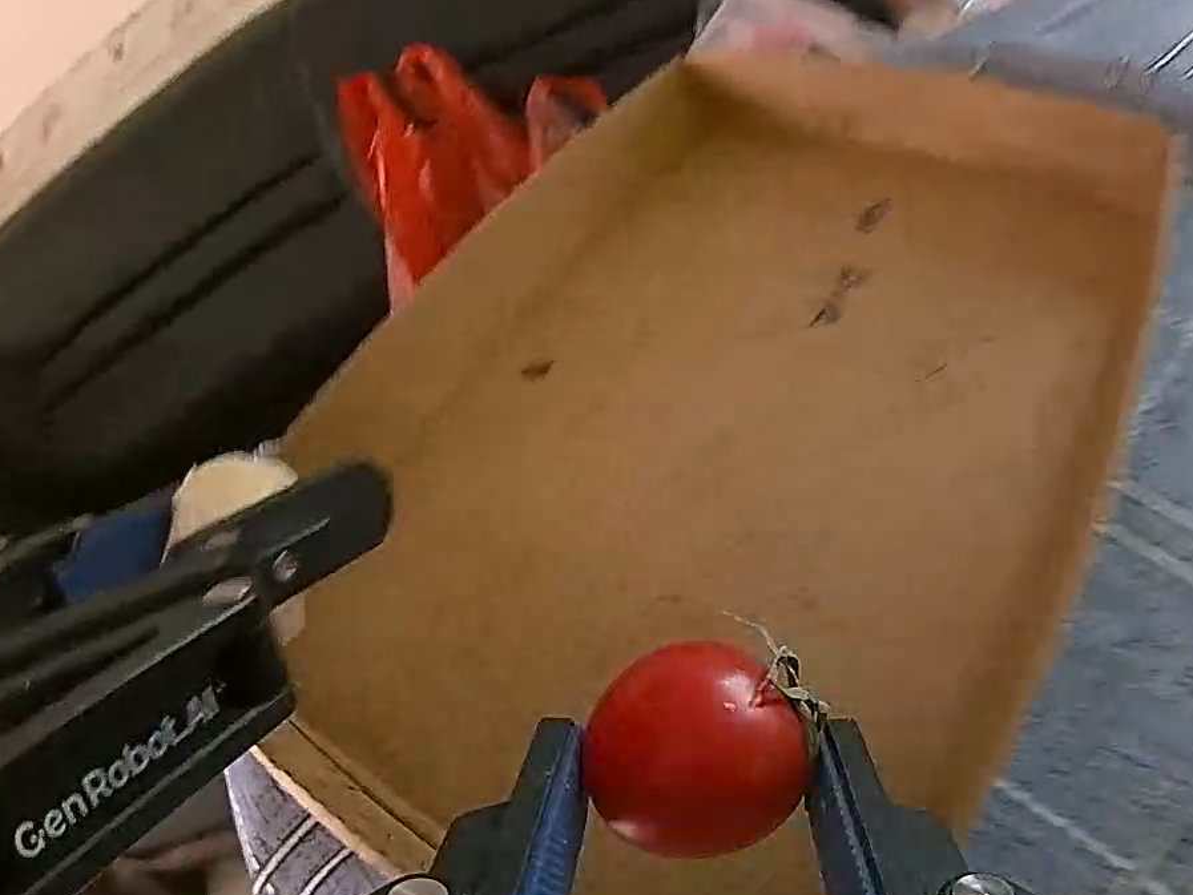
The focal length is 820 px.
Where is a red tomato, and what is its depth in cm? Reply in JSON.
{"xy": [696, 758], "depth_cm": 10.5}
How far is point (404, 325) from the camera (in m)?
0.246
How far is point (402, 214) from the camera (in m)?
0.866
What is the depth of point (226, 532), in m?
0.120
